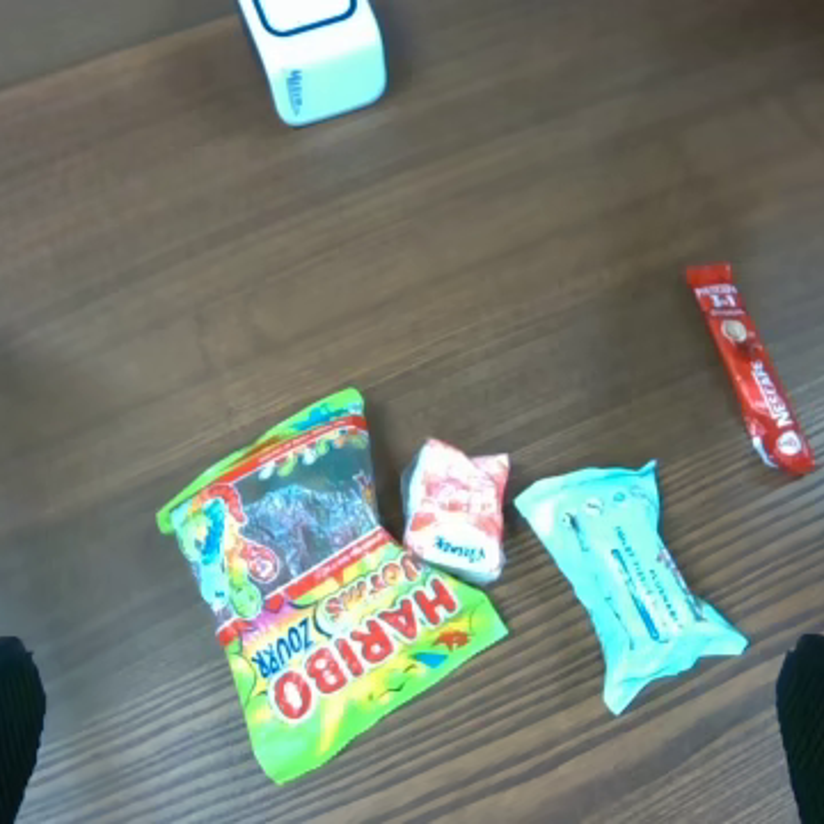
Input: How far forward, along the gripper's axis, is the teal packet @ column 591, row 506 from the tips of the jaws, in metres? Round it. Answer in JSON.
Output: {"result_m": 0.27}
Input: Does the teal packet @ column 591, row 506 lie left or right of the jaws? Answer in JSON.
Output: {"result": "right"}
